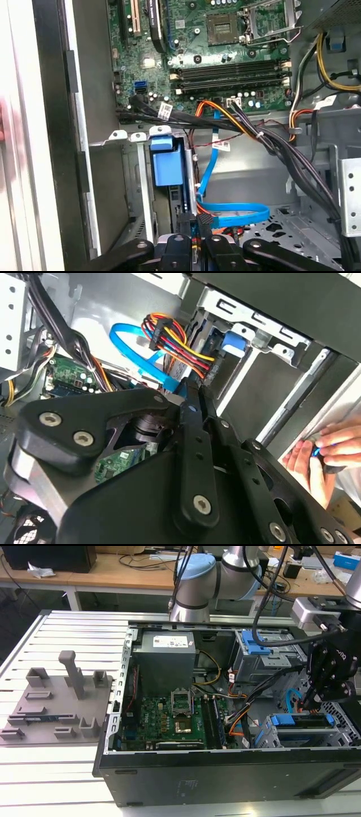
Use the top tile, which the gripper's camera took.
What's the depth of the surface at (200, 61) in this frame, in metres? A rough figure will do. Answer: Depth: 0.31 m.
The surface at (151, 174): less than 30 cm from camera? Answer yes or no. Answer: yes
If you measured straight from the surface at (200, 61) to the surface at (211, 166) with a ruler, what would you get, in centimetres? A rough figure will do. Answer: I'd say 15 cm.
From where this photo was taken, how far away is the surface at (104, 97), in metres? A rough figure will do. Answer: Maybe 0.27 m.
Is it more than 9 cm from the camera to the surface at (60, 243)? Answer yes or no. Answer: yes
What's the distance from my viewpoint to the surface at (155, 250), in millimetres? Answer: Around 108 mm.
